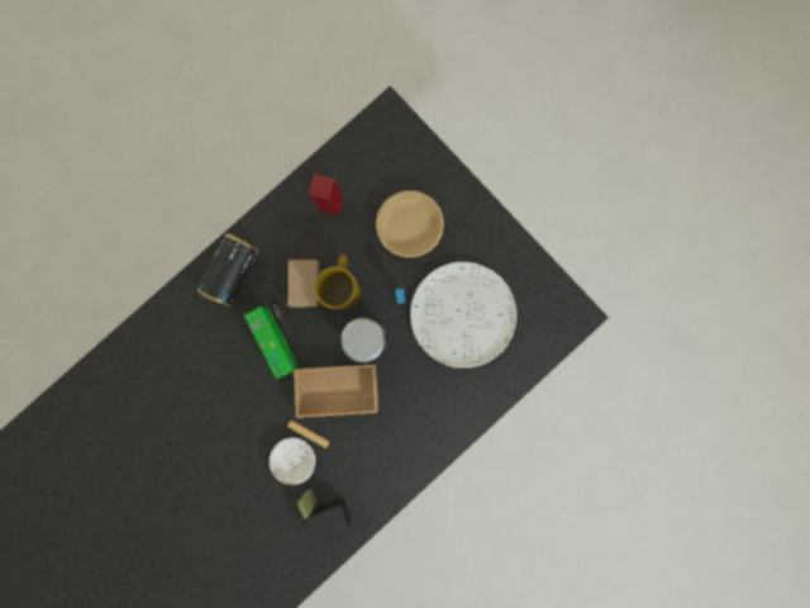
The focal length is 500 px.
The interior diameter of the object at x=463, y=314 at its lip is 7.8 inches.
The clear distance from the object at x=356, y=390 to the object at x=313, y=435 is 0.7 inches.
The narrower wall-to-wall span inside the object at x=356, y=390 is 3.2 inches.
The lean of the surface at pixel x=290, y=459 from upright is 88°.
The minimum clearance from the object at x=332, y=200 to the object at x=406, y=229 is 3.0 inches.
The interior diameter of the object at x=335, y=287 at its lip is 2.6 inches.
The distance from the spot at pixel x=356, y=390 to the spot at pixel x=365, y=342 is 5.7 inches.
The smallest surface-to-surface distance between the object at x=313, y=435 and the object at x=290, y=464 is 0.5 inches.
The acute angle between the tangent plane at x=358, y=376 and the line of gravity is 90°.
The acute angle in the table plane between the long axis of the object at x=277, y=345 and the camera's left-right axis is 62°.
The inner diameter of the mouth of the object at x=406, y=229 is 4.7 inches.
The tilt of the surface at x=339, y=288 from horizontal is 0°.
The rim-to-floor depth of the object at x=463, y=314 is 0.5 inches.
